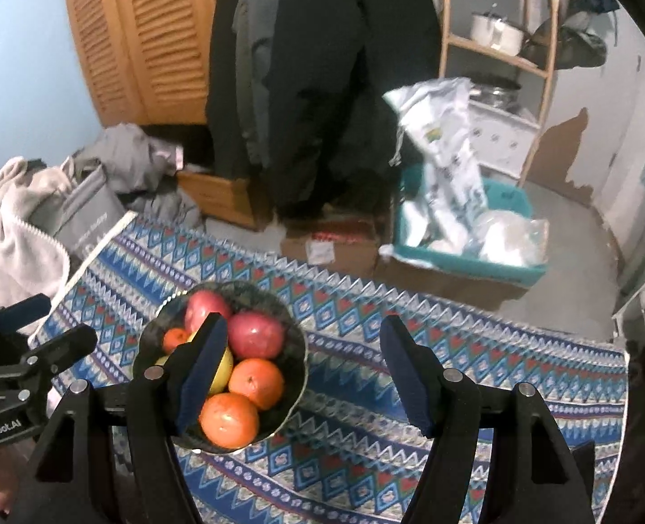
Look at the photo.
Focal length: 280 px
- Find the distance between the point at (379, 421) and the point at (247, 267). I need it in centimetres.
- 30.1 cm
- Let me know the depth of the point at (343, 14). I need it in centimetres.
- 34.3 cm
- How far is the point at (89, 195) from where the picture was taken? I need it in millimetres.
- 451 mm
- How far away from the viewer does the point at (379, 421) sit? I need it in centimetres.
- 29.1 cm
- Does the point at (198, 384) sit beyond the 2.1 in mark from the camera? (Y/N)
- Y
